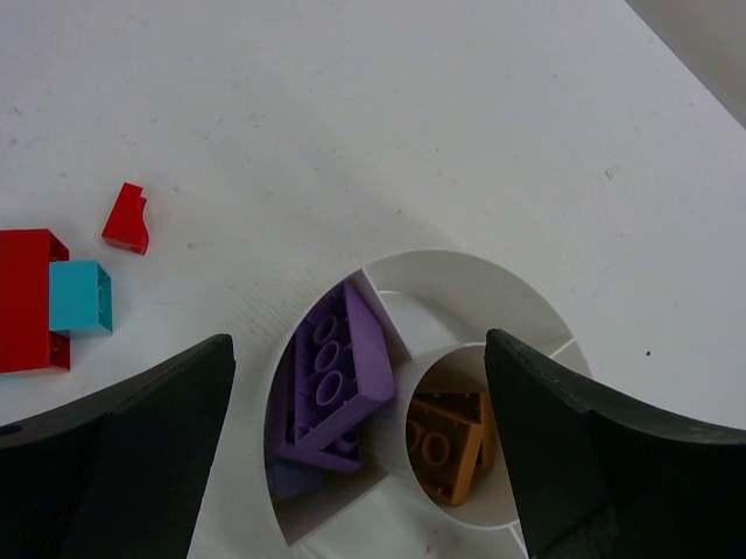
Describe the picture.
A gripper is over a round white divided container holding purple and orange-brown toy bricks, with red and teal bricks on the white surface to the left.
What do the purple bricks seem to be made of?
Hard plastic
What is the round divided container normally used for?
It is used to hold small items sorted into separate sections.
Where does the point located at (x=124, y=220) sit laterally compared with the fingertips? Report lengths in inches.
4.8 left
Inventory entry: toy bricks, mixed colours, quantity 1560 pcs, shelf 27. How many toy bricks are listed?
1560 pcs
